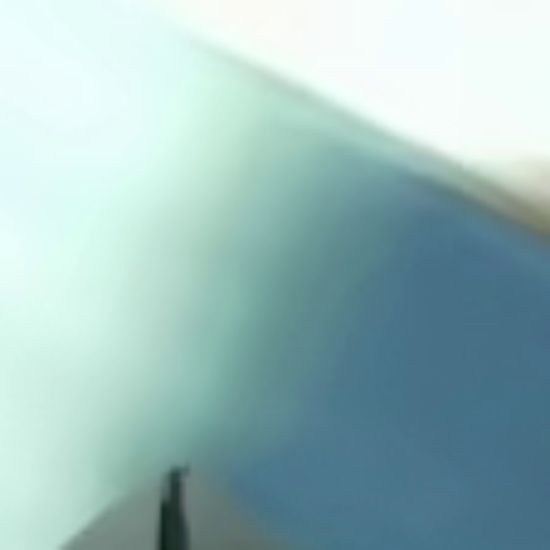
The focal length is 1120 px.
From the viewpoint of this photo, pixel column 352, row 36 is 43.2 cm away.
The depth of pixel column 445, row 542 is 41.4 cm.
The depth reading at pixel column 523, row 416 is 40.8 cm.
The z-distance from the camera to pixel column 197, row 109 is 44.8 cm.
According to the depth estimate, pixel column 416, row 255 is 42.1 cm from the camera.
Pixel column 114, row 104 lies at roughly 45.8 cm from the camera.
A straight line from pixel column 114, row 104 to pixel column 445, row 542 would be 21.6 cm long.
